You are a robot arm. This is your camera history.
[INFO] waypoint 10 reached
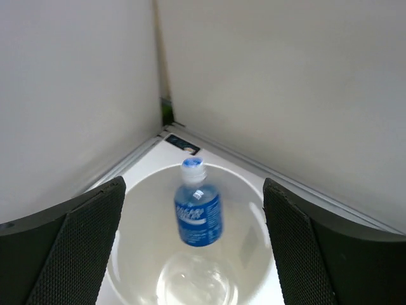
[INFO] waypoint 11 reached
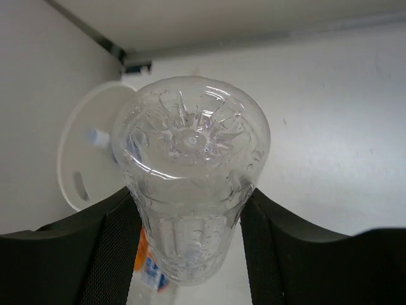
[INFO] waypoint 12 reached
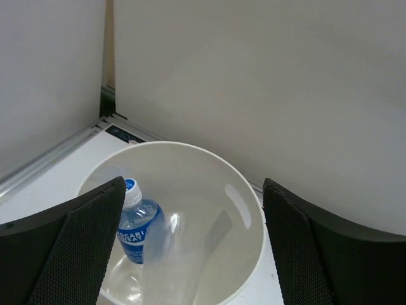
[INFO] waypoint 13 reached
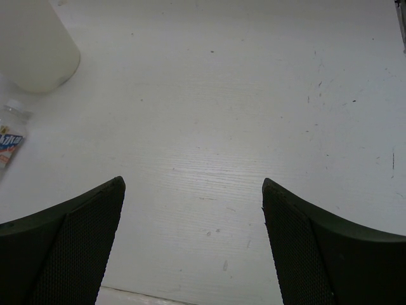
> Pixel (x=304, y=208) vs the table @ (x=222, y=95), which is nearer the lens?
Pixel (x=304, y=208).
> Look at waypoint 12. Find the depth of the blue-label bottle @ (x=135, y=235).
Around 293 millimeters.
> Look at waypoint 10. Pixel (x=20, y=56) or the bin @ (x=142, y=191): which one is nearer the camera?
The bin @ (x=142, y=191).
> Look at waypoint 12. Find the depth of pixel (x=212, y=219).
Around 354 millimeters.
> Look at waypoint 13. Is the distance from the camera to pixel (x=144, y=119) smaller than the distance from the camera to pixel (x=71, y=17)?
Yes.
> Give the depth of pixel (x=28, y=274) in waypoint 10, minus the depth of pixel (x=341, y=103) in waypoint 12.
-372 millimeters.
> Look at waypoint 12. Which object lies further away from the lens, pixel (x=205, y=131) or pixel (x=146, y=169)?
Pixel (x=205, y=131).
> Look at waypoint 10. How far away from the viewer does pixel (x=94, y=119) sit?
Around 581 millimeters.
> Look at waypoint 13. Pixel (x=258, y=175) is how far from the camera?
Around 421 millimeters.
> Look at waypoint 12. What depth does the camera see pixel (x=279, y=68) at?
Around 452 millimeters.
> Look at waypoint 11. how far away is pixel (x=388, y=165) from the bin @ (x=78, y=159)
Around 502 millimeters.
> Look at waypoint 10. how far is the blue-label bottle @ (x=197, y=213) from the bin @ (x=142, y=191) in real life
Around 78 millimeters.
